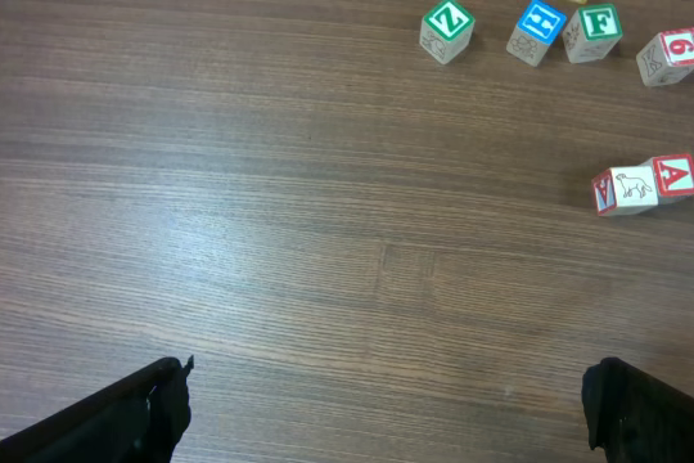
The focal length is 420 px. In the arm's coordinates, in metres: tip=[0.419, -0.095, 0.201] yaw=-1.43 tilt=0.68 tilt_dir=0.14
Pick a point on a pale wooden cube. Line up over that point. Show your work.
Pale wooden cube: pixel (626, 197)
Spot straight below the gripper: (391, 344)
Gap right in the image ≈ 0.162 m
Gap up in the image ≈ 0.101 m
Image right, in the arm's axes = (cos(yaw), sin(yaw)) = (cos(-1.43), sin(-1.43)) = (0.140, -0.990)
Image up, in the arm's axes = (-sin(yaw), cos(yaw)) = (0.990, 0.140)
Move = gap right × image right + gap up × image up = 0.162 × (0.140, -0.990) + 0.101 × (0.990, 0.140) = (0.123, -0.146) m
Target = tip + move = (0.419, -0.095) + (0.123, -0.146) = (0.542, -0.241) m
Distance to move = √(0.123² + (-0.146)²) = 0.191 m
Lined up before the move (within 0.02 m)? 0.191 ≥ 0.02, so no
